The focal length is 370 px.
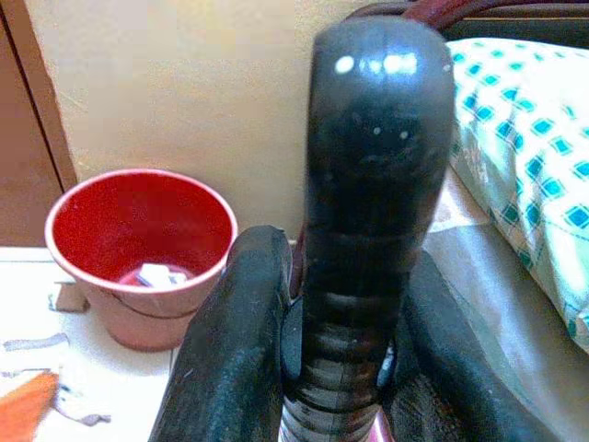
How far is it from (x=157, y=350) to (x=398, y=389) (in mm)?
786

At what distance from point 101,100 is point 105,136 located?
0.236 feet

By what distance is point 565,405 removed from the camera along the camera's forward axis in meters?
0.28

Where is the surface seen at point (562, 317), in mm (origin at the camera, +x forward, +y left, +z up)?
(281, -201, -77)

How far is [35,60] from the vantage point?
547mm

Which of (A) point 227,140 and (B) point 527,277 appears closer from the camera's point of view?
(B) point 527,277

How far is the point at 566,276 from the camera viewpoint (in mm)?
267

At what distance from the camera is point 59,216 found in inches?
24.27

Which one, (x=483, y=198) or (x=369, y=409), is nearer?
(x=369, y=409)

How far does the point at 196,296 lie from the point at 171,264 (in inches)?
9.05

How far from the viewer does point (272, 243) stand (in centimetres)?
8.1

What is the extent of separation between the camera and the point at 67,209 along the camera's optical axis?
2.082 ft

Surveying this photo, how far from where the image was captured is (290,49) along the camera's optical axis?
22.59 inches

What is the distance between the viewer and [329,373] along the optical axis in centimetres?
6.7

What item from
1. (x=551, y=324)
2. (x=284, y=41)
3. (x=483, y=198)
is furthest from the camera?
(x=284, y=41)

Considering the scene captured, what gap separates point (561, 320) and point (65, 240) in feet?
2.24

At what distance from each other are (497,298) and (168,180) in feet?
1.90

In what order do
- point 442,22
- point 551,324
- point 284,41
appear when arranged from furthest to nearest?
point 284,41
point 442,22
point 551,324

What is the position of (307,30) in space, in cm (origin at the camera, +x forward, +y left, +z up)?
(55.6, -1.7, 27.4)

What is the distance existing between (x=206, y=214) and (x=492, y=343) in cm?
68.4

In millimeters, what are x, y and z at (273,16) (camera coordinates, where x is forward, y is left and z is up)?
(535, 32, 285)

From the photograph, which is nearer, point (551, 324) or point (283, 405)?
point (283, 405)

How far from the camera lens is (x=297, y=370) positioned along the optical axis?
6.9cm
